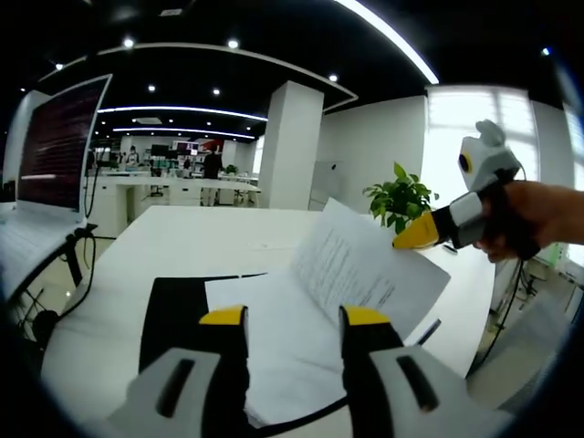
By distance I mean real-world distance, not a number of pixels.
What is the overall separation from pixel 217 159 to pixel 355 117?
127.64 inches

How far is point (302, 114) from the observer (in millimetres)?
2826

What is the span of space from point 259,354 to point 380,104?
370.7cm

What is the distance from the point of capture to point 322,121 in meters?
4.18

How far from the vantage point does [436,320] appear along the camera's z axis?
26.0 centimetres

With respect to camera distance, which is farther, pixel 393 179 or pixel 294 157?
pixel 294 157

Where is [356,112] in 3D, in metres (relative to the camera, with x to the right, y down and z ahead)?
(1.229, -2.090, 3.239)

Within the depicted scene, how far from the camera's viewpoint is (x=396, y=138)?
249.5 centimetres

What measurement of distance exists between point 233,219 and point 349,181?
2941 mm

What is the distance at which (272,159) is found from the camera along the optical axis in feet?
9.54

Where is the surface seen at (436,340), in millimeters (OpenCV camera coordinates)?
(251, 216, 214)

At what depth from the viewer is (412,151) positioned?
2.26 metres

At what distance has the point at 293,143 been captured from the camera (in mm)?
2901

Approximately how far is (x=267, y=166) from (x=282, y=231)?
2483 millimetres

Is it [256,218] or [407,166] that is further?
[407,166]

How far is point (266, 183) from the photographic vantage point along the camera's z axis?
9.965 ft

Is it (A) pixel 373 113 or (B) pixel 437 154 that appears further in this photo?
(A) pixel 373 113
